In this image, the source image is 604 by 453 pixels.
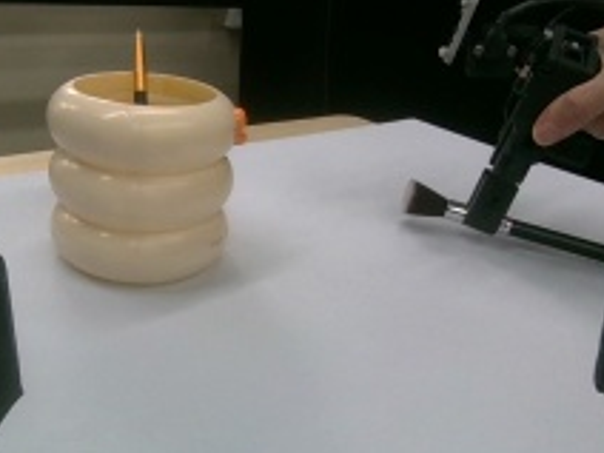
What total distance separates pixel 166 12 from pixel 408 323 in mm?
1597

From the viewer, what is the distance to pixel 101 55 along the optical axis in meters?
1.629

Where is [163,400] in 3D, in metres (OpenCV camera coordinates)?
(-0.059, 0.074, 0.256)

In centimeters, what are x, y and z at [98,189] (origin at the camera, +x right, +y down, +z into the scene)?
(-10.3, -1.9, 30.5)

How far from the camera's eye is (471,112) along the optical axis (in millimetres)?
1422

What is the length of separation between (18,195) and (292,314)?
223mm

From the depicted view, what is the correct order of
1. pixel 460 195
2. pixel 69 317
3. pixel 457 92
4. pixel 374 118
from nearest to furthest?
pixel 69 317 < pixel 460 195 < pixel 457 92 < pixel 374 118

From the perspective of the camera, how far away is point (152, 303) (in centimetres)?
32.1

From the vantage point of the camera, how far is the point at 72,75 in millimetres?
1587

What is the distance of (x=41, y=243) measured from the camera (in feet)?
1.180

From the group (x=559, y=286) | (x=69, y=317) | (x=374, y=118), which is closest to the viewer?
(x=69, y=317)

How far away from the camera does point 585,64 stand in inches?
15.05

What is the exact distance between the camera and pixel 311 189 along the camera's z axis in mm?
503

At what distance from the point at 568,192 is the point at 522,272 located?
194mm

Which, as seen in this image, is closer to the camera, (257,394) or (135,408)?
(135,408)

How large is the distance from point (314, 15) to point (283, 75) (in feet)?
0.537

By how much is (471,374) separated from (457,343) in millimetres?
25

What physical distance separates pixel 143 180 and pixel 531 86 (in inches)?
9.49

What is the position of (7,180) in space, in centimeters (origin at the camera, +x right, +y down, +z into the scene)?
(-21.6, -3.3, 43.5)

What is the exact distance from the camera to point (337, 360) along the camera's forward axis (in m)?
0.301

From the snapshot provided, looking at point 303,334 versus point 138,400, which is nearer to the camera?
point 138,400

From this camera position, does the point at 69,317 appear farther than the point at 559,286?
No

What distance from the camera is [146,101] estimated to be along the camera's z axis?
357mm
